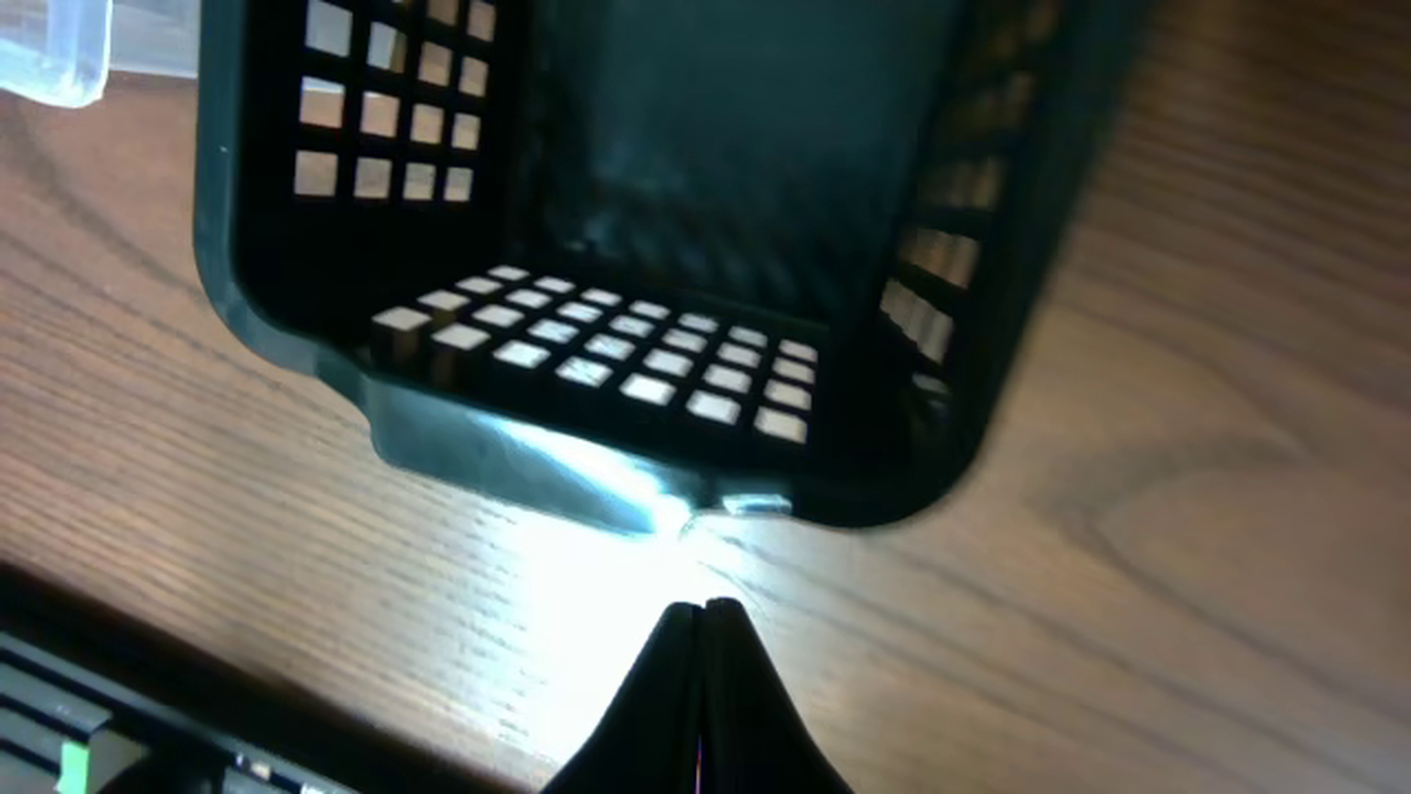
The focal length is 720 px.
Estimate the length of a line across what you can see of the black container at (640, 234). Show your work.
Real size ≈ 12.5 cm
Edge pixels: (201, 265), (1046, 265)
Size in pixels = 1046 − 201 = 845 px
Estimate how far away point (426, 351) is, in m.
0.121
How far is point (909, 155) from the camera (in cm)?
17.1
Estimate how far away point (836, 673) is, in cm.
21.1
